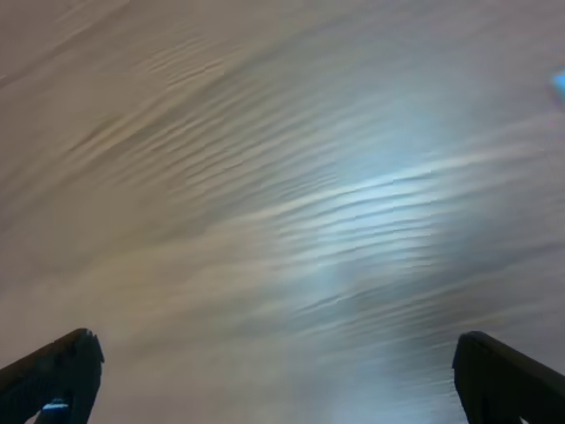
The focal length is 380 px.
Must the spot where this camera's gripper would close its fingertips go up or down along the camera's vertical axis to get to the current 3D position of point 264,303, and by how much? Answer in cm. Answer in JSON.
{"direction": "down", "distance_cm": 3.3}

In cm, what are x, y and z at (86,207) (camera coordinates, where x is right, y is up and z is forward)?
(-17.9, 0.4, 34.4)

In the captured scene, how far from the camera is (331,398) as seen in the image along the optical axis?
26.5cm

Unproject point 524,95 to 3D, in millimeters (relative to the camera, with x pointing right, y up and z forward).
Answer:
(150, 72, 237)

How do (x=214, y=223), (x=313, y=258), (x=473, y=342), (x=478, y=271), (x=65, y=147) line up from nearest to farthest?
1. (x=473, y=342)
2. (x=478, y=271)
3. (x=313, y=258)
4. (x=214, y=223)
5. (x=65, y=147)

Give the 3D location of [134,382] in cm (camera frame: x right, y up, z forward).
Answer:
(-12.4, -14.3, 31.7)

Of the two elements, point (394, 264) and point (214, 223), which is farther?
point (214, 223)

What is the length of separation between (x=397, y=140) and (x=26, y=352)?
15.09 inches

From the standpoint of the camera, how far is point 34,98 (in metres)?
0.374

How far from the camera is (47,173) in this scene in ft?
1.188

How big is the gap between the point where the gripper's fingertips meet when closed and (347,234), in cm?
18.0

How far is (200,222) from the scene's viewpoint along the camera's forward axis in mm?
305

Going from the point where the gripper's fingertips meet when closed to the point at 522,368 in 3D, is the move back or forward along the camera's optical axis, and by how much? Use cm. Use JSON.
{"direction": "back", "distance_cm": 2.3}

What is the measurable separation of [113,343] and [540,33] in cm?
39.0

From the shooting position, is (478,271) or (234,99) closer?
(478,271)

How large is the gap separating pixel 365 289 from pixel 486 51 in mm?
174

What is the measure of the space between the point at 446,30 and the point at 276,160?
0.145m

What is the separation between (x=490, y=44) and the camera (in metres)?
0.245

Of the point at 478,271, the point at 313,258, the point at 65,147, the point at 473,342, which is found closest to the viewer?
the point at 473,342

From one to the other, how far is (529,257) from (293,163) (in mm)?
163

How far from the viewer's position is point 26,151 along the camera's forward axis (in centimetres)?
37.3

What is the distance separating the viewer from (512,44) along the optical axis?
0.241 metres

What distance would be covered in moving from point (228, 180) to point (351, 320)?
138mm

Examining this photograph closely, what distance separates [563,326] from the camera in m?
0.224

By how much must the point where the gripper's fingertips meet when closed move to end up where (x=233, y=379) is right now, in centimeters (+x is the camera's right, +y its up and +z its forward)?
(-3.5, -9.3, 19.4)

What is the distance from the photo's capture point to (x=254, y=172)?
0.960ft
